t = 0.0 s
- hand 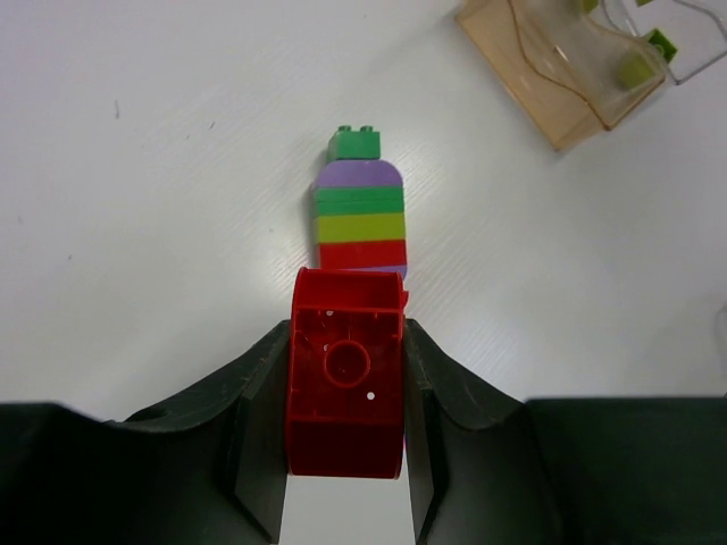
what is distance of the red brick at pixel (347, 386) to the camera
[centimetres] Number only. 12.0
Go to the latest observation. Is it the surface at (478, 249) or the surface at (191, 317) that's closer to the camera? surface at (191, 317)
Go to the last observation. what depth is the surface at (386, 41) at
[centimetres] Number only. 37.5
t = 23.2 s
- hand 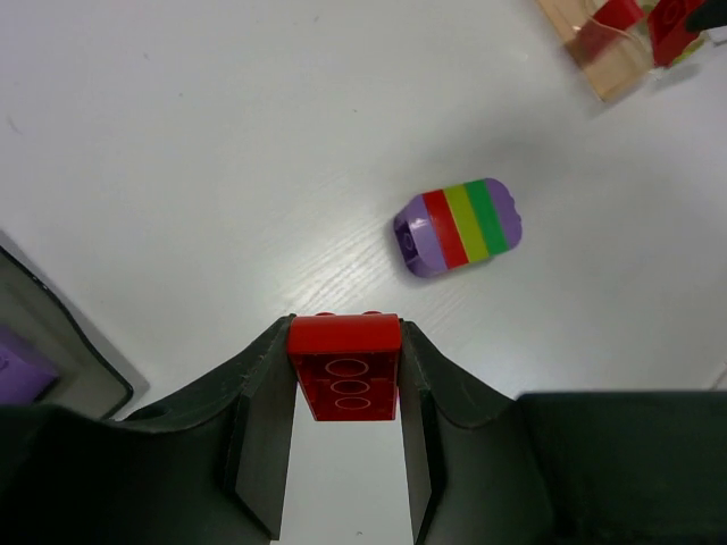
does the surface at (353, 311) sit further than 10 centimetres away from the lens Yes
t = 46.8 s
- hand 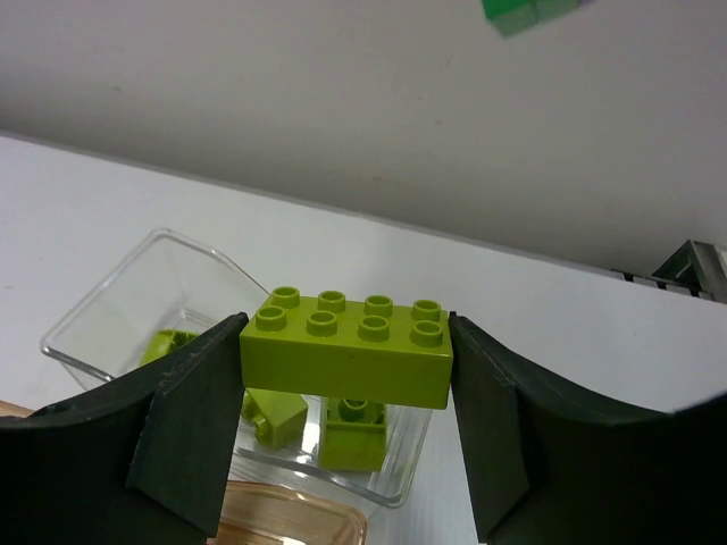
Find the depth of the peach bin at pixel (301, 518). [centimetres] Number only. 17.9
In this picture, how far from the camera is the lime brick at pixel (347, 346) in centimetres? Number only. 12.9
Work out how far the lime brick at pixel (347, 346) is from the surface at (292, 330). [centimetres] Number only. 1.8
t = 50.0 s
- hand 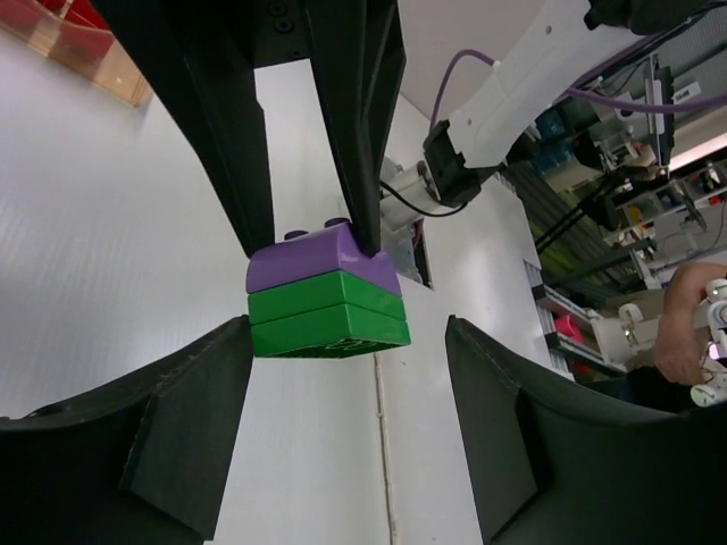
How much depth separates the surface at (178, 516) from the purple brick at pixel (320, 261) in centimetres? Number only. 3.6
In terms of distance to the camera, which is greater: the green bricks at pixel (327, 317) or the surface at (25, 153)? surface at (25, 153)
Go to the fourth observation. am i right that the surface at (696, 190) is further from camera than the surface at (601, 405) Yes
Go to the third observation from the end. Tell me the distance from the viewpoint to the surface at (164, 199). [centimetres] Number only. 33.0
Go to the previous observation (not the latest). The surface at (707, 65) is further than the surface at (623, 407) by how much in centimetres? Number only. 20.3
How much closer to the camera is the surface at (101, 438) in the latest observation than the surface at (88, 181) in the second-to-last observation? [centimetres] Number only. 26.3
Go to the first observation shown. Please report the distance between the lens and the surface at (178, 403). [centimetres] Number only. 7.9
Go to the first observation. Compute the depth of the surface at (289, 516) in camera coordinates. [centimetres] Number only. 32.7
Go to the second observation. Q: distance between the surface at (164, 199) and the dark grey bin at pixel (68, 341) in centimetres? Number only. 11.7
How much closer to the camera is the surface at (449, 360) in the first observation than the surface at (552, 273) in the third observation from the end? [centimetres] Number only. 29.8
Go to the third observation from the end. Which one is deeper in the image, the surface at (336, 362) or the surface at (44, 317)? surface at (44, 317)
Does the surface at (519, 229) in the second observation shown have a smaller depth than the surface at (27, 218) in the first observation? No
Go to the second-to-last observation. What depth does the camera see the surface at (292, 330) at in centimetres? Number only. 13.5
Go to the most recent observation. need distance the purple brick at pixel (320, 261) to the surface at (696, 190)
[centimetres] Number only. 448.5
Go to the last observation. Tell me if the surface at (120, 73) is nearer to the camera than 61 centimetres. Yes
